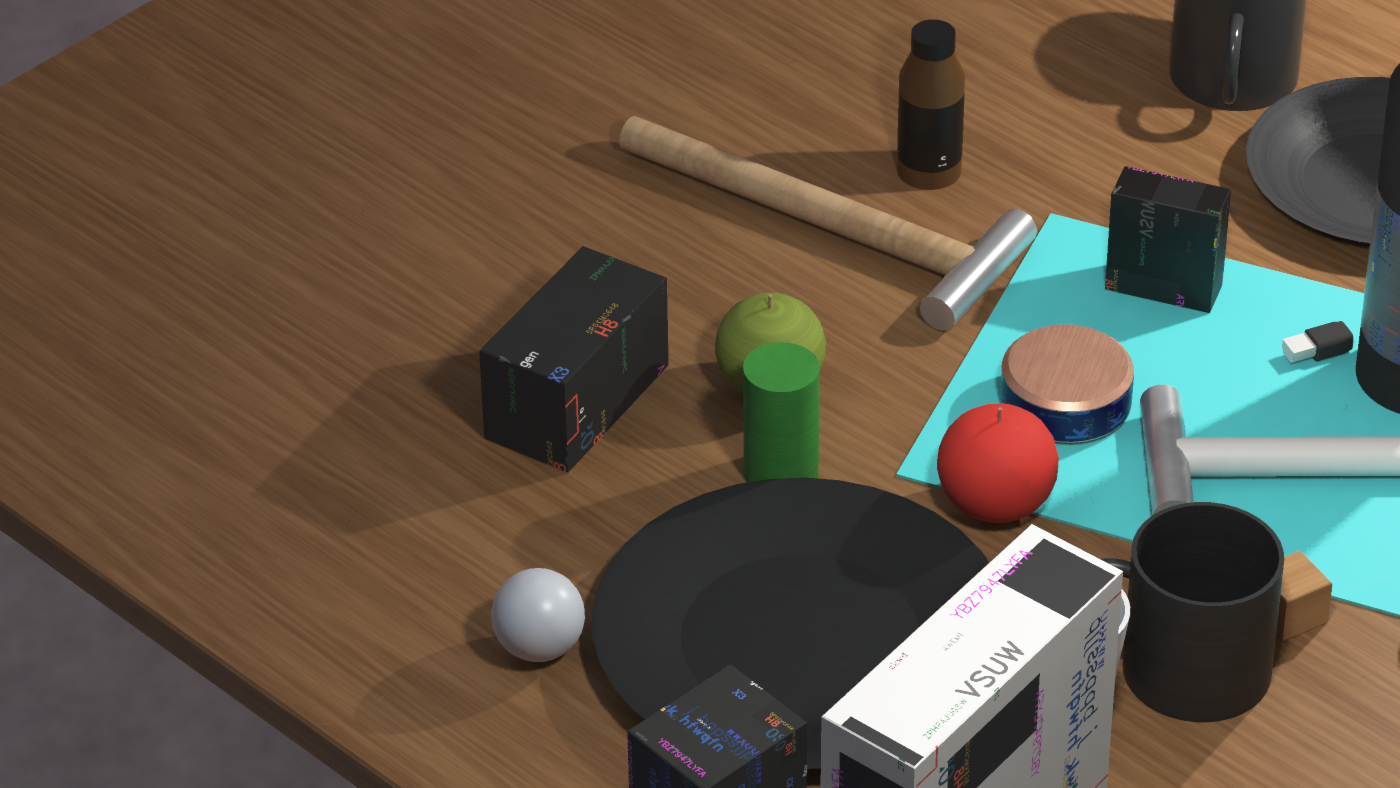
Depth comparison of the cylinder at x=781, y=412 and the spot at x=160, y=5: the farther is the spot at x=160, y=5.
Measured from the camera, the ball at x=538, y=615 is 2.56 m away.
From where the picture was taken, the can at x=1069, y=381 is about 2.74 m away.
